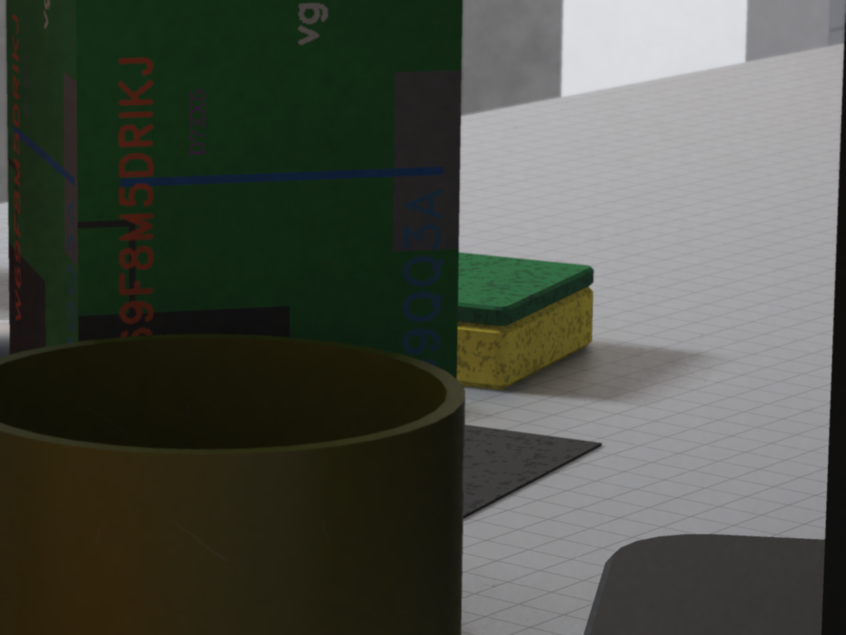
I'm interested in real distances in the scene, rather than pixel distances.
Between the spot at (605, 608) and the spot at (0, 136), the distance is 349.8 cm.
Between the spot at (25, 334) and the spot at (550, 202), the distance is 72.8 cm.
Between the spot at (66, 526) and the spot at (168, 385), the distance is 7.7 cm.
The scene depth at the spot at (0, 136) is 428.5 cm.
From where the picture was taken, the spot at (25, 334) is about 68.9 cm away.
